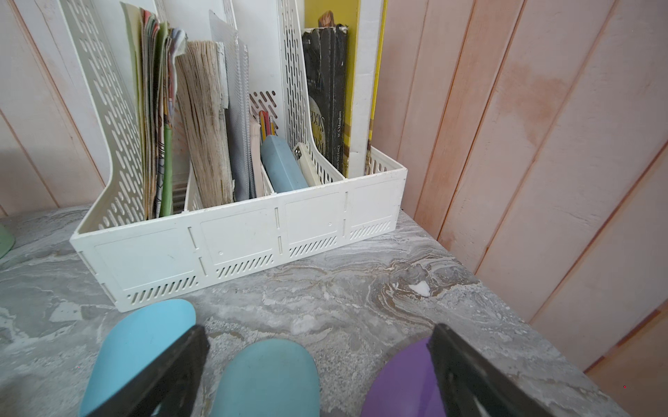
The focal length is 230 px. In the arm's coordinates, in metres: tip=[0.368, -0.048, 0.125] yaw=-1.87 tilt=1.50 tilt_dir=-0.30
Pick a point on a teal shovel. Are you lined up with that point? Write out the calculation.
Teal shovel: at (267, 379)
Going straight down, the gripper lands: below the picture
Gap right in the picture ≈ -0.049 m
Gap up in the picture ≈ 0.037 m
Picture right, in the arm's axes = (cos(yaw), sin(yaw)) = (cos(-1.87), sin(-1.87)) = (-0.295, -0.956)
Picture up, in the arm's axes = (-sin(yaw), cos(yaw)) = (0.956, -0.295)
Move = gap right × picture right + gap up × picture up = -0.049 × (-0.295, -0.956) + 0.037 × (0.956, -0.295) = (0.050, 0.036) m
Goal = tip + move = (0.368, -0.048) + (0.050, 0.036) = (0.418, -0.012) m
Length of the move = √(0.050² + 0.036²) = 0.062 m
Lined up (within 0.02 m)? 0.062 ≥ 0.02, so no
